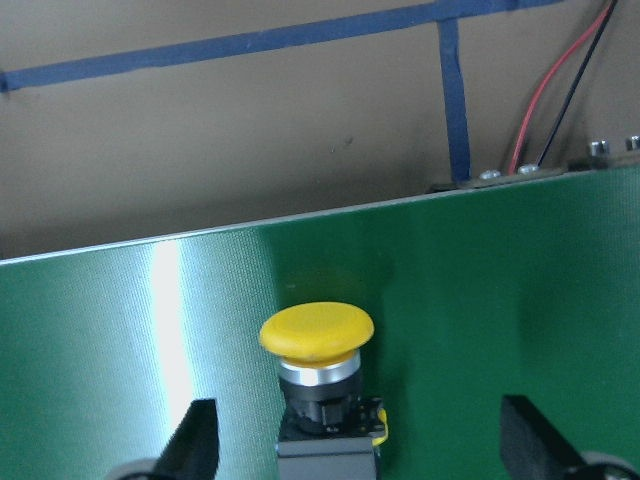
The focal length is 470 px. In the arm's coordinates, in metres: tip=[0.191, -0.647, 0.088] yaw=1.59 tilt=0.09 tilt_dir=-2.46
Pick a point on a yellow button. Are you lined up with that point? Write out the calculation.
Yellow button: pixel (317, 345)
Spot straight below the gripper: (356, 404)
Gap right in the picture ≈ -0.013 m
Gap up in the picture ≈ 0.023 m
Picture right, in the arm's axes = (cos(yaw), sin(yaw)) = (cos(1.59), sin(1.59)) = (-0.019, 1.000)
Picture up, in the arm's axes = (-sin(yaw), cos(yaw)) = (-1.000, -0.019)
Move = gap right * picture right + gap up * picture up = -0.013 * (-0.019, 1.000) + 0.023 * (-1.000, -0.019) = (-0.023, -0.013) m
New position = tip + move = (0.191, -0.647) + (-0.023, -0.013) = (0.168, -0.660) m
Distance to move = sqrt((-0.023)^2 + (-0.013)^2) = 0.026 m
Lined up (within 0.02 m)? 0.026 >= 0.02, so no
